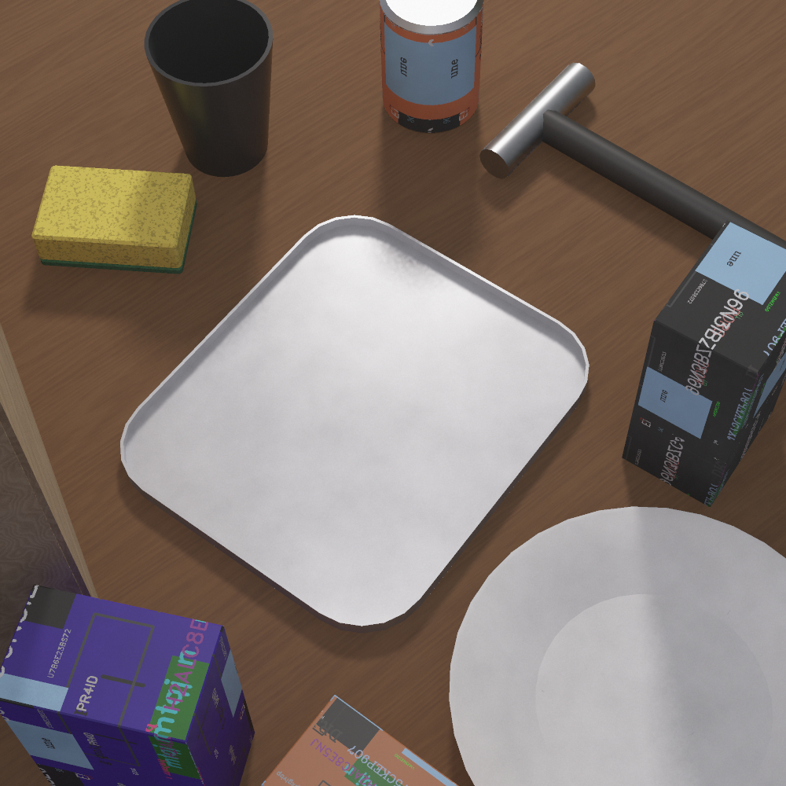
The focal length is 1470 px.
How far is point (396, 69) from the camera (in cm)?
106.3
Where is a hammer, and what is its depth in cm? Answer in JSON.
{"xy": [603, 156], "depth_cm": 106.6}
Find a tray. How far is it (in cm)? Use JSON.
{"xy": [355, 420], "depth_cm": 97.5}
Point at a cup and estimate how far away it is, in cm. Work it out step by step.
Pixel: (214, 53)
Edge pixels: (159, 88), (269, 88)
Apparent size = 269 - 159 = 110 px
Actual size: about 7.7 cm
Distance from the camera = focal length * actual size / apparent size = 1470 * 7.7 / 110 = 102.9 cm
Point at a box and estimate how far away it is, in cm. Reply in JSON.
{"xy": [712, 365], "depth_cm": 82.4}
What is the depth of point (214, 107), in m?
1.015
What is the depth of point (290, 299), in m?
1.028
